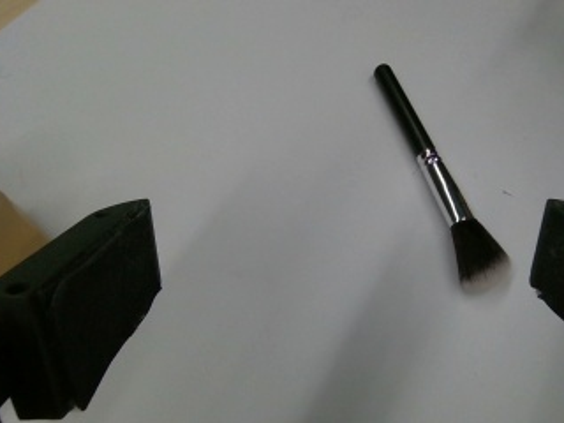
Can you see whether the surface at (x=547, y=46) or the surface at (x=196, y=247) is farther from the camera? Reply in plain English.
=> The surface at (x=547, y=46), by depth.
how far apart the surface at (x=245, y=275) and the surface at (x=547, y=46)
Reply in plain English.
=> The distance is about 25.5 cm.
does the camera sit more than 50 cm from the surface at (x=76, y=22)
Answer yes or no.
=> no
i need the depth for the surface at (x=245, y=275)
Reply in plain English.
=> I'd say 19.4 cm.
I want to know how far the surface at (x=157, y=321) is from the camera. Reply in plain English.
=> Somewhere near 18.8 cm.
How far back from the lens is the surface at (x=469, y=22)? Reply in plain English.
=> The camera is 26.7 cm from the surface at (x=469, y=22).
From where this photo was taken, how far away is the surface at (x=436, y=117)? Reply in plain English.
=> The depth is 22.8 cm.
